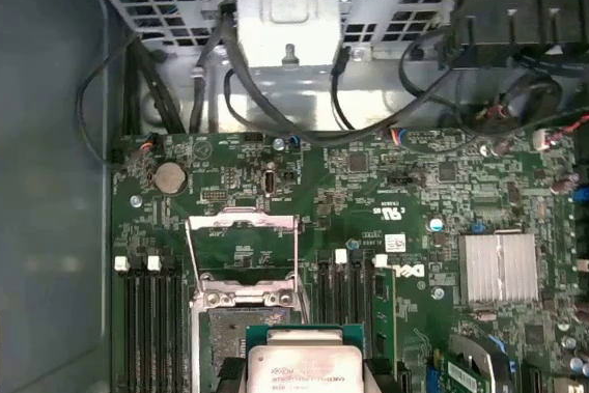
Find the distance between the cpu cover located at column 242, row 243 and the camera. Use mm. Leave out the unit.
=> 267
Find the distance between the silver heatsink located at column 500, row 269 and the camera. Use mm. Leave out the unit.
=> 254
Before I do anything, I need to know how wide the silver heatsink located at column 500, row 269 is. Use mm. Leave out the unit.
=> 48
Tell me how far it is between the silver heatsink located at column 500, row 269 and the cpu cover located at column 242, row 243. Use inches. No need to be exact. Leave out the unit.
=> 6
